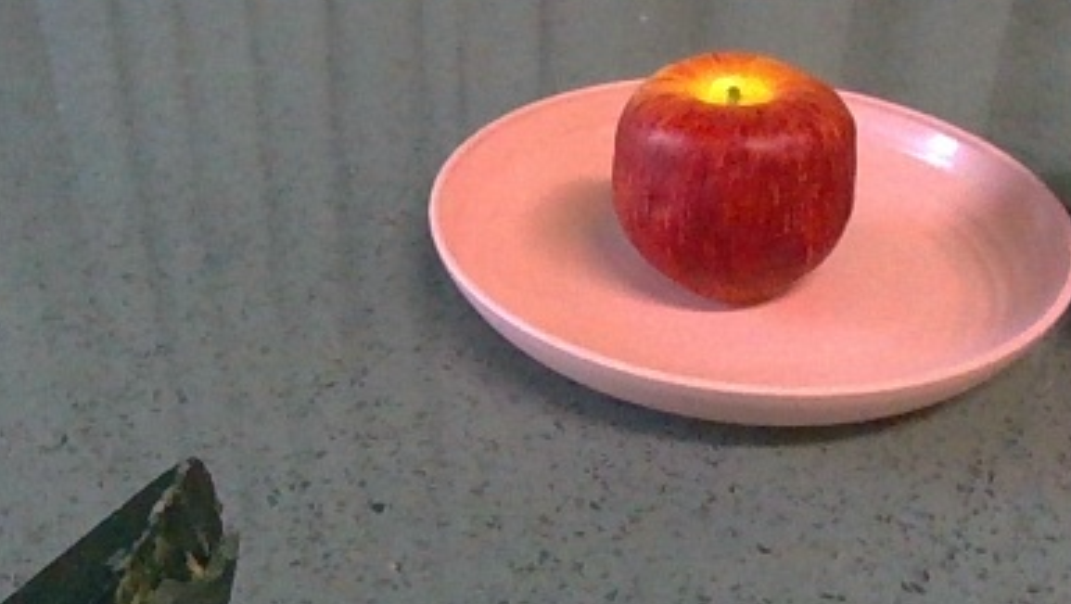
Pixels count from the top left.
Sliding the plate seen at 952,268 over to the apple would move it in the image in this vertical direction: up.
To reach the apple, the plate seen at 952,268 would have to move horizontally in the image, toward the left.
